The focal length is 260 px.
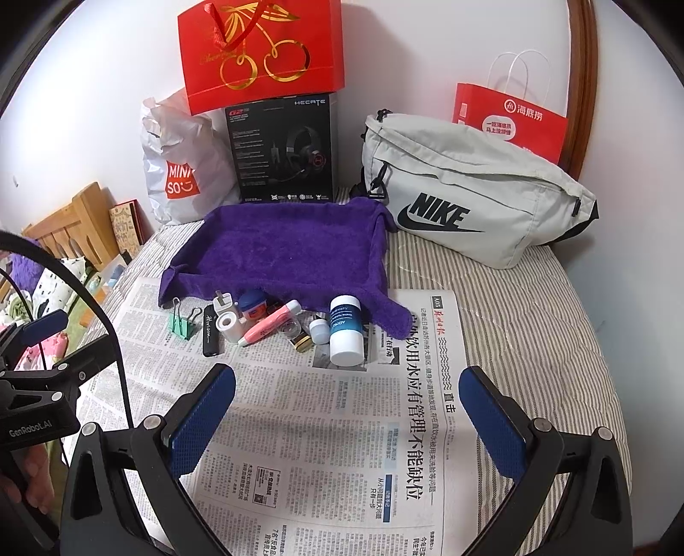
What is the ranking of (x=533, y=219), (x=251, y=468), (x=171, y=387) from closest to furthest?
(x=251, y=468) → (x=171, y=387) → (x=533, y=219)

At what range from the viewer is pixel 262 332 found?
0.30 m

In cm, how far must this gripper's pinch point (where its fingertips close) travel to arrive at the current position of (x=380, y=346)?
17.4

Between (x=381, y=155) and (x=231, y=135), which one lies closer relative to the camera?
(x=381, y=155)

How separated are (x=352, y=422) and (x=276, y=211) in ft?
1.28

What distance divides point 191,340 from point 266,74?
1.471 feet

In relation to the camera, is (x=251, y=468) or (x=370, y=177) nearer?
(x=251, y=468)

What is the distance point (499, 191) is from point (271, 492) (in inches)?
18.30

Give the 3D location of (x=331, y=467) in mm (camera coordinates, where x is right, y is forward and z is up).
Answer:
(-15, 203, -163)

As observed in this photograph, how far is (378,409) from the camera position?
0.24 m

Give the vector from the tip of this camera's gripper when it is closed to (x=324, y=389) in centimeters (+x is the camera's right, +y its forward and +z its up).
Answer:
(-2.5, 13.2, -6.7)

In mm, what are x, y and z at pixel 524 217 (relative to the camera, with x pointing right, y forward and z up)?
(255, 305, 106)

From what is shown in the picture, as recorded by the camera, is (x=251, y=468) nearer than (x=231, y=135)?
Yes

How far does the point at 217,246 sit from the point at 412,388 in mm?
400

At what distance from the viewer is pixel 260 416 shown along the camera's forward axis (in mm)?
236

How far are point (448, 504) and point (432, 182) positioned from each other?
416 mm

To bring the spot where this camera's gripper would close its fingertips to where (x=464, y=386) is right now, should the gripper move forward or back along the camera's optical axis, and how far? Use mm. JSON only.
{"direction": "back", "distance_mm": 28}

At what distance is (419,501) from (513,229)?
1.194ft

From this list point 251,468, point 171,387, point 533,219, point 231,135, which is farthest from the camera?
point 231,135

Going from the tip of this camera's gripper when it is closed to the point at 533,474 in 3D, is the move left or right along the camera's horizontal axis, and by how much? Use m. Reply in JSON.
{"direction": "right", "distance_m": 0.047}

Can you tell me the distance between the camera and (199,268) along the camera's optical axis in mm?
397

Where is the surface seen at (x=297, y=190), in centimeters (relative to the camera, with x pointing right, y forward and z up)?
(-10.3, 51.4, 20.8)

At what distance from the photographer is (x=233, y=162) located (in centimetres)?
46.8

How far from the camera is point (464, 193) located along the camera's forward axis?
34.5cm

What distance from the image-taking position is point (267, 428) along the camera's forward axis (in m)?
0.23

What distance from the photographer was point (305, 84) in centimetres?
34.2

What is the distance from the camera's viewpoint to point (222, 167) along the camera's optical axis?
1.518ft
